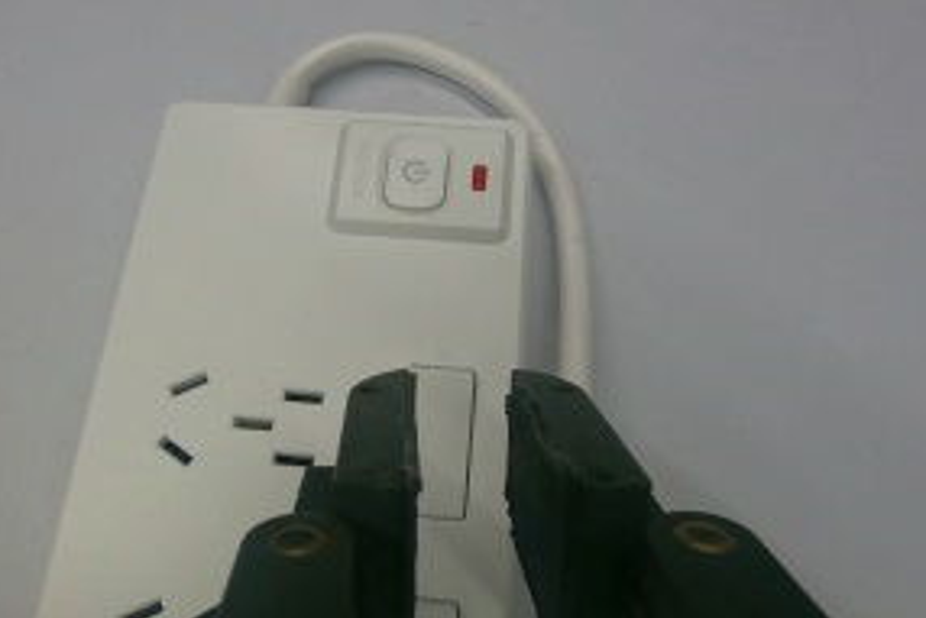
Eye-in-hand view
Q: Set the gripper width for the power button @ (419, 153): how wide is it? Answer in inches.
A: Roughly 0.5 in.
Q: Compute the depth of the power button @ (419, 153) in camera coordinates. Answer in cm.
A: The depth is 15.3 cm.
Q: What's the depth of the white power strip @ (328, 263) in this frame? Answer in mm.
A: 148 mm.
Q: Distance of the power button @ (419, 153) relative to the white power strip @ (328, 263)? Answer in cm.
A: 3.2 cm
